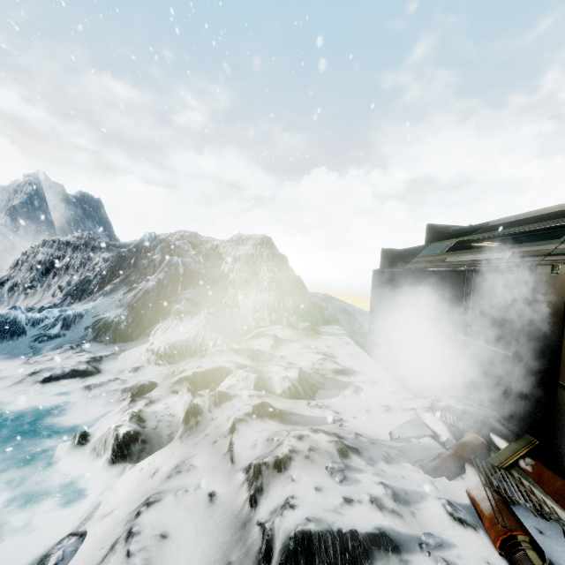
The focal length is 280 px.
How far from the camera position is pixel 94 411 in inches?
261

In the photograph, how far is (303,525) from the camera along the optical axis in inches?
99.0

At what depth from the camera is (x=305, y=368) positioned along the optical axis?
297 inches

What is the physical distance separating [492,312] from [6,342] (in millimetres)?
14114

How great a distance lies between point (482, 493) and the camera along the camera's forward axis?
3158mm

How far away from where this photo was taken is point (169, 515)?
10.8 ft

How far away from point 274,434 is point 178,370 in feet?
15.8

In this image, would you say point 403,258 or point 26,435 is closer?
point 26,435

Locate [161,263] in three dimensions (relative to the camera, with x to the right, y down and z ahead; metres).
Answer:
(-6.72, -1.05, 15.64)

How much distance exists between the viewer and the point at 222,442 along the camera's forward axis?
4375 mm

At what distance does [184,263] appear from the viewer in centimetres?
1576

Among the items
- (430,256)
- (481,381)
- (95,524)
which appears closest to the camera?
(95,524)

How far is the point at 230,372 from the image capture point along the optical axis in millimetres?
7234

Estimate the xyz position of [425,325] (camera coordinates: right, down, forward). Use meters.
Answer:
(3.71, 1.11, 7.30)

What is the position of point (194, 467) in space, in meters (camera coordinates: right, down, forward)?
(-1.25, 2.64, 4.04)

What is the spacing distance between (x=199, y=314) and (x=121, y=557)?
34.8 ft

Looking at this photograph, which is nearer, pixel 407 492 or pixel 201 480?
pixel 407 492

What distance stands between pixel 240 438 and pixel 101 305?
1167 centimetres

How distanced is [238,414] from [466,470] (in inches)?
135

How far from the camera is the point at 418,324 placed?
767 centimetres

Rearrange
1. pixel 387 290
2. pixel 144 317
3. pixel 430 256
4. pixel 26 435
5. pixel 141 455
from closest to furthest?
pixel 141 455 < pixel 26 435 < pixel 430 256 < pixel 387 290 < pixel 144 317

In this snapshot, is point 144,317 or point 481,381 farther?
point 144,317

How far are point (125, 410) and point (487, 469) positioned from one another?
6326mm
